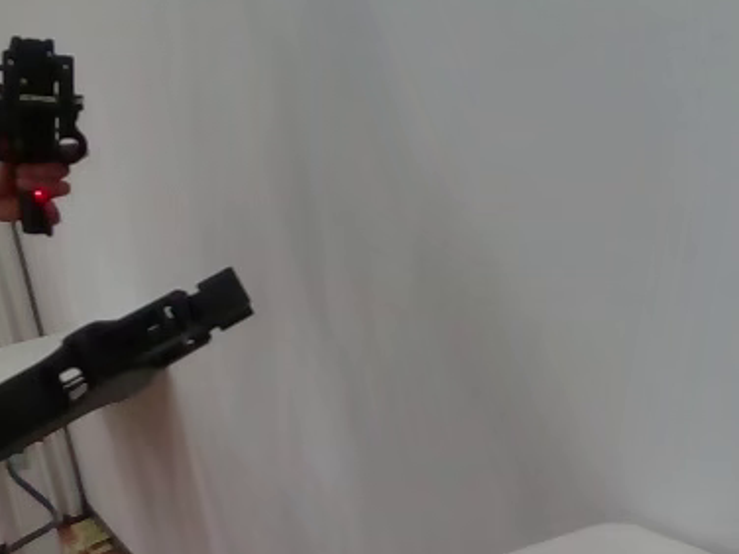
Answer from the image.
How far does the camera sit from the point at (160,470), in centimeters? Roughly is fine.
212 cm
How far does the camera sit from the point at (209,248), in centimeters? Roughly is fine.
155 cm
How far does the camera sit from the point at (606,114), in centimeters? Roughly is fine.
73 cm
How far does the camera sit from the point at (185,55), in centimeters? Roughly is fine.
146 cm
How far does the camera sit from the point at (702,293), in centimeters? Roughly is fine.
69 cm
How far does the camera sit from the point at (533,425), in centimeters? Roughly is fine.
89 cm
